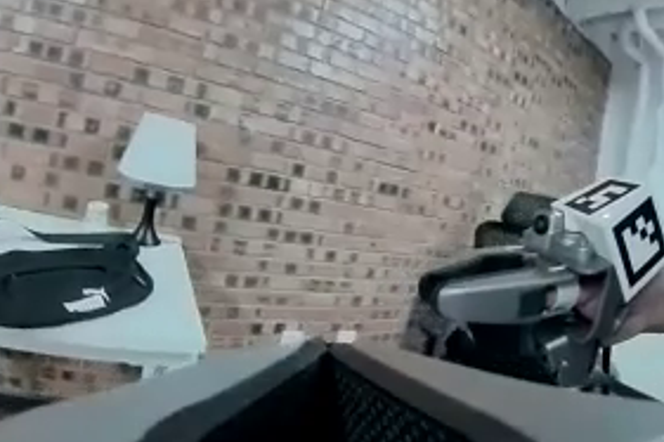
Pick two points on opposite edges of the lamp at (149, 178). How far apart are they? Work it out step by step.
Physical size: about 18.4 cm
Edges: (124, 178), (194, 178)
Size in pixels = 194 - 124 = 70 px
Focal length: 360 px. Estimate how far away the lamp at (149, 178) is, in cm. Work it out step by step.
Distance from the camera = focal length * physical size / size in pixels = 360 * 18.4 / 70 = 94.6 cm
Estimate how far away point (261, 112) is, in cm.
116.7
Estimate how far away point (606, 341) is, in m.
0.226
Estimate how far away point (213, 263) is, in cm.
116.2
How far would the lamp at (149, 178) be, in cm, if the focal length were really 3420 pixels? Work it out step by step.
Distance from the camera = focal length * physical size / size in pixels = 3420 * 18.4 / 70 = 899.0 cm
